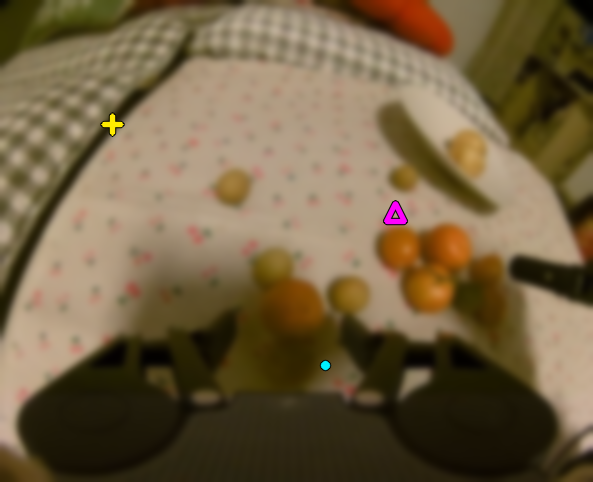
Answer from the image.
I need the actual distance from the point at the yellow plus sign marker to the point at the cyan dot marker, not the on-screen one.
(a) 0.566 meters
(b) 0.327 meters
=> b
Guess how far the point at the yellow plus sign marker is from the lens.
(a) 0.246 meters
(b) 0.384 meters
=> a
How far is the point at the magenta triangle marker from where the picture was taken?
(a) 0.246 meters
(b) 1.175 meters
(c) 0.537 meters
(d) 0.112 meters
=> a
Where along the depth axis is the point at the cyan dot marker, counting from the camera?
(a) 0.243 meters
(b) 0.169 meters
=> b
